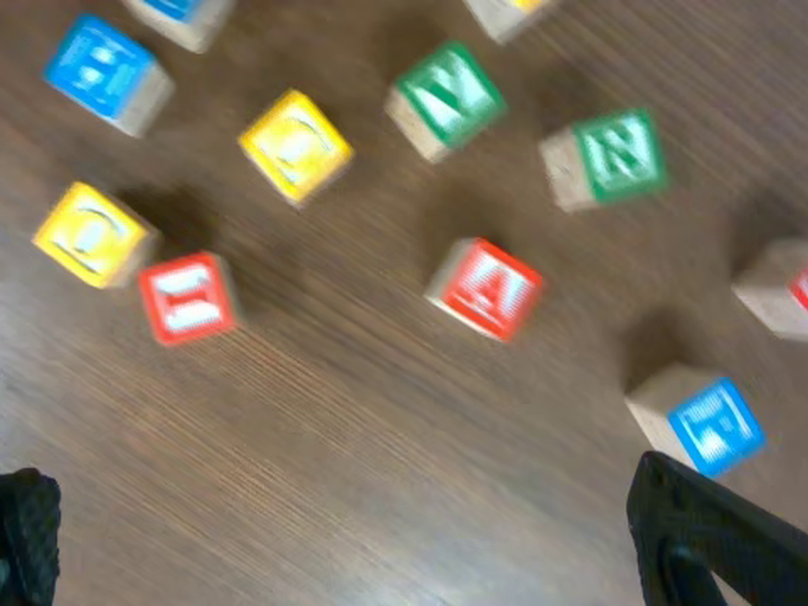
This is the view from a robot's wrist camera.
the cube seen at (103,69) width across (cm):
3.1
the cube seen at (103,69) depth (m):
0.207
